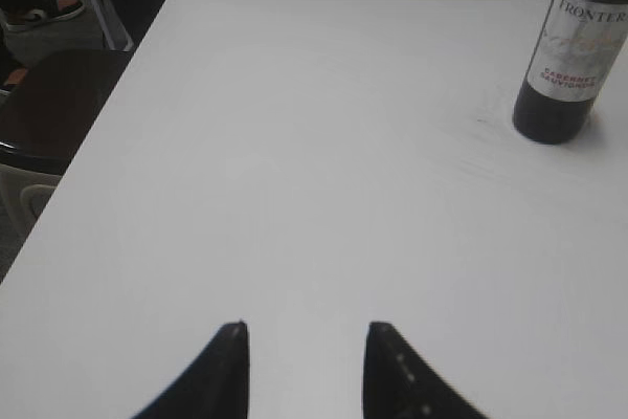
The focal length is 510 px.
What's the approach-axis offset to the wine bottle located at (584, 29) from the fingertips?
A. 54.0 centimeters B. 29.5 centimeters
B. 29.5 centimeters
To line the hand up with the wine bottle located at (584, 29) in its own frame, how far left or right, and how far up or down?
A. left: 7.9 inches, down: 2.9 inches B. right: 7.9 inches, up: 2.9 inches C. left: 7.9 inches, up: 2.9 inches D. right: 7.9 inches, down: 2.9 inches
B. right: 7.9 inches, up: 2.9 inches
